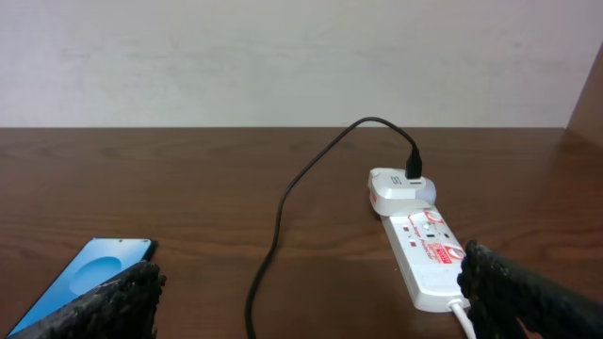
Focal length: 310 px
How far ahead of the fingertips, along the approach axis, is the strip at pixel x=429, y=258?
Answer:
Around 6 in
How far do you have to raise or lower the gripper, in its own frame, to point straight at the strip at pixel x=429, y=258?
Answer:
5 in down
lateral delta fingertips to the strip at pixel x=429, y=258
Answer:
5 in to the right
